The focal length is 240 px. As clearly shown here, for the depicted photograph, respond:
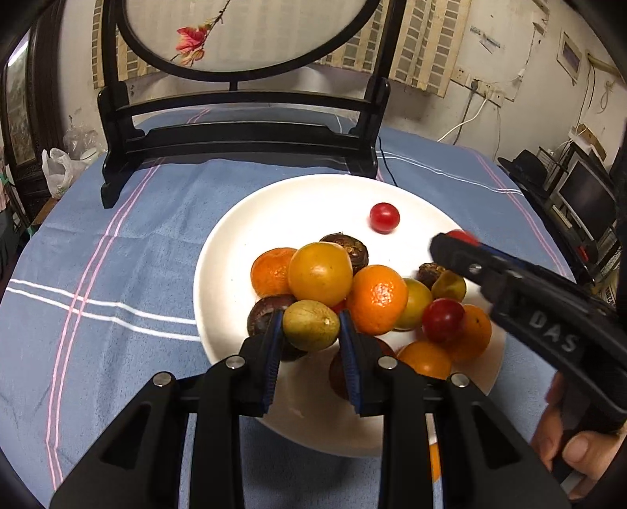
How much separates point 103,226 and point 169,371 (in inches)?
7.49

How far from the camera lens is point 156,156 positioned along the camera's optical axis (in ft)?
0.864

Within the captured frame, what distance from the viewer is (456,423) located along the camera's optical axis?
1.88 inches

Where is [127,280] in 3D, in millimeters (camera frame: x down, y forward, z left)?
(23, 165, 162)

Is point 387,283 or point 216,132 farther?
point 216,132

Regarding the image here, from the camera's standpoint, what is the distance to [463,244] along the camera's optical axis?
112mm

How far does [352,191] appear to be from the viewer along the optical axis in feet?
0.832

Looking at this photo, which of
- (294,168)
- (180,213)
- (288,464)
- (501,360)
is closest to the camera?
(288,464)

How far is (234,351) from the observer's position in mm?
134

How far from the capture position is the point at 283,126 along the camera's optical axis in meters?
0.268

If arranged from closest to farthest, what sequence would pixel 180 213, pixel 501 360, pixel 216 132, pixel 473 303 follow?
pixel 501 360
pixel 473 303
pixel 180 213
pixel 216 132

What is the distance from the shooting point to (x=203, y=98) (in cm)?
22.0

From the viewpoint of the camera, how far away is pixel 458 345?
13.8cm

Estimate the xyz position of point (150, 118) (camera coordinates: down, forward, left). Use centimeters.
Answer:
(-30.5, 38.6, 36.1)

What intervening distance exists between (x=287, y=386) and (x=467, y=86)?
122.8 cm

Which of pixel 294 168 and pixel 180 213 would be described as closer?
pixel 180 213

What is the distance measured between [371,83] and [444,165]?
0.270 metres

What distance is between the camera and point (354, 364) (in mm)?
80

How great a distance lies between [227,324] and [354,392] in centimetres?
10.2

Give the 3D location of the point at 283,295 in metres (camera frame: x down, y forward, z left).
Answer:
(0.024, 0.143, 0.018)

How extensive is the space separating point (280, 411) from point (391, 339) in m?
0.098

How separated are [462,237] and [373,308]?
0.228 feet

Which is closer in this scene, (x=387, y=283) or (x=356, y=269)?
(x=387, y=283)
